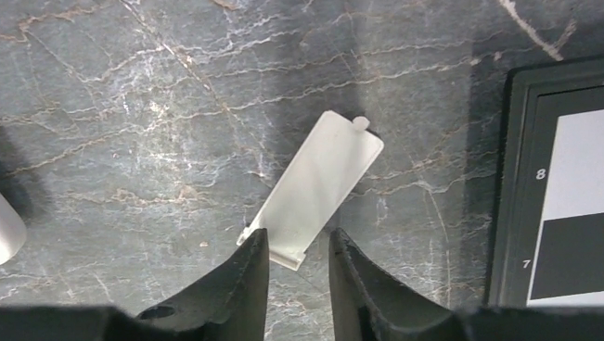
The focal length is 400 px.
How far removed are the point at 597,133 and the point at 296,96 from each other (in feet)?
0.295

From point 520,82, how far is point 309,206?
0.249 feet

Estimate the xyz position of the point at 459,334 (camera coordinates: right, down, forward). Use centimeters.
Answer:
(1.4, 1.4, 3.4)

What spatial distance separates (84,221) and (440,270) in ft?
0.462

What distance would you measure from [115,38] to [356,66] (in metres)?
0.073

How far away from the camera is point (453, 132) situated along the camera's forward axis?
13.7cm

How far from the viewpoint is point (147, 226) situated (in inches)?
5.90

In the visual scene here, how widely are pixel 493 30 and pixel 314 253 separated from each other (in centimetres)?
9.9

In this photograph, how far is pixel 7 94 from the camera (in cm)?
12.7

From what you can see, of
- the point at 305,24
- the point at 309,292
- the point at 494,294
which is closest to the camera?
the point at 305,24

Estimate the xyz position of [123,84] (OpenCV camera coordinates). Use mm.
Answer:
(-56, -27, 127)

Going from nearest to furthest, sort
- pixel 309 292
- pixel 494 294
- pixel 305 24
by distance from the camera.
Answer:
pixel 305 24, pixel 494 294, pixel 309 292

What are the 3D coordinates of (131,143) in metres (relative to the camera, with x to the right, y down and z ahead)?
(-0.057, -0.009, 0.135)

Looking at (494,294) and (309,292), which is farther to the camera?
(309,292)

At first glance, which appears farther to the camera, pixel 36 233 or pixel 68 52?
pixel 36 233

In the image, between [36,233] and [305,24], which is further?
[36,233]

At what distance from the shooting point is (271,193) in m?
0.145

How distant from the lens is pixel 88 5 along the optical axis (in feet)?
0.383

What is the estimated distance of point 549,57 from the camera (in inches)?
5.00

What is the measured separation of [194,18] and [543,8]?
10.3 cm

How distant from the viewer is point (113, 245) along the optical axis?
15.3 centimetres

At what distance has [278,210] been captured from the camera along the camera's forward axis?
14.5cm

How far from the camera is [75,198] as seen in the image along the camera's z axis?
144 mm
